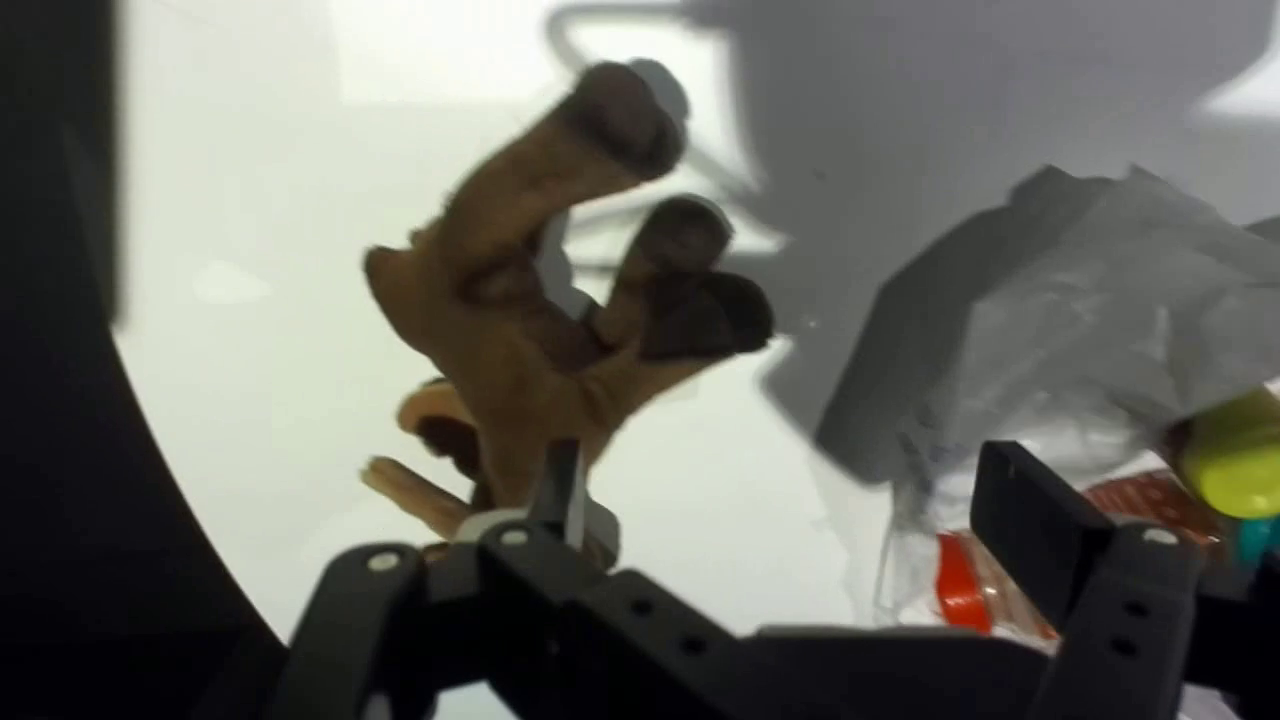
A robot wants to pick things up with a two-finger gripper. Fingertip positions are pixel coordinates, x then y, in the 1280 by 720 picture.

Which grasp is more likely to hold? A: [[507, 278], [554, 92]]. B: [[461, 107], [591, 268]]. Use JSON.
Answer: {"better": "B", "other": "too_narrow"}

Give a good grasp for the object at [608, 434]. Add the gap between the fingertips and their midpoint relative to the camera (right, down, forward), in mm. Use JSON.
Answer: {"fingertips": [[591, 276], [657, 422]], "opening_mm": 68, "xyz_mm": [-7, -4, 283]}

